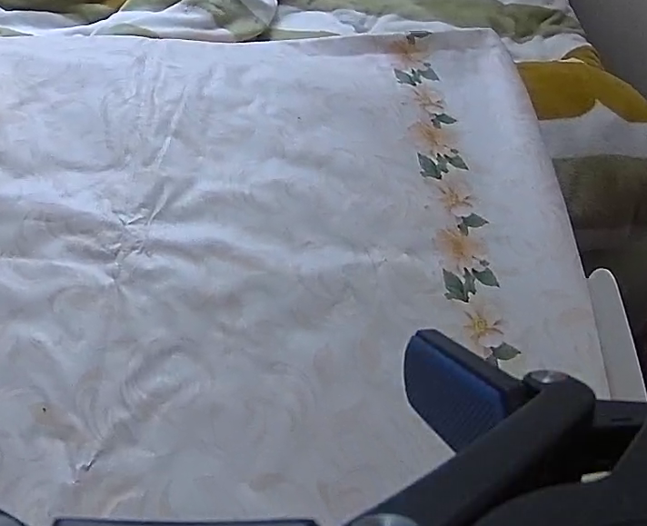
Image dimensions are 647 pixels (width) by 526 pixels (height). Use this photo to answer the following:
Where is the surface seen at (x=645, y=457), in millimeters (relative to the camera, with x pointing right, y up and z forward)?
(40, -24, 74)

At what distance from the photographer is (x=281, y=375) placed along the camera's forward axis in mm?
351

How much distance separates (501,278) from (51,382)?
0.267 meters

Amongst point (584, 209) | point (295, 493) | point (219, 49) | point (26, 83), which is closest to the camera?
point (295, 493)

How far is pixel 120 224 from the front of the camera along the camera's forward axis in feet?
1.267

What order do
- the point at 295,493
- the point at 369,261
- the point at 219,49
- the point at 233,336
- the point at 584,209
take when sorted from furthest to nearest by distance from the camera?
the point at 584,209 → the point at 219,49 → the point at 369,261 → the point at 233,336 → the point at 295,493

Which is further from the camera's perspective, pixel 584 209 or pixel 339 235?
pixel 584 209

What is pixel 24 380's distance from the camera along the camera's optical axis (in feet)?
1.042

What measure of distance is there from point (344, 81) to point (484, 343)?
0.750 ft

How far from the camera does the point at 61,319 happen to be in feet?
1.125

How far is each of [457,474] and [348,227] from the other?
0.347 m

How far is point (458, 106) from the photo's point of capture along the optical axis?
503 mm

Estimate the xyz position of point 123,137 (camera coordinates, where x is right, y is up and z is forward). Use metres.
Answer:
(-0.131, 0.082, 0.426)

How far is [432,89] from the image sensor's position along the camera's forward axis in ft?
1.681

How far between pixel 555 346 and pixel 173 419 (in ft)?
0.721

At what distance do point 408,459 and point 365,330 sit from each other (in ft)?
0.256

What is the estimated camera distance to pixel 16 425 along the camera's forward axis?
30.3 cm

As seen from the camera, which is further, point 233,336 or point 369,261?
point 369,261

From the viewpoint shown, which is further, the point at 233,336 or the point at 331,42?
the point at 331,42

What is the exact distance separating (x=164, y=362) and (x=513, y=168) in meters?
0.275

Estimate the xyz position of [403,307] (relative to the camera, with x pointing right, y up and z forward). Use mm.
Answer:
(47, -26, 390)

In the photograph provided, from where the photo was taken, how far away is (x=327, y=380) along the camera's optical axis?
35.5 cm

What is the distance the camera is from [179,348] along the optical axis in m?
0.348
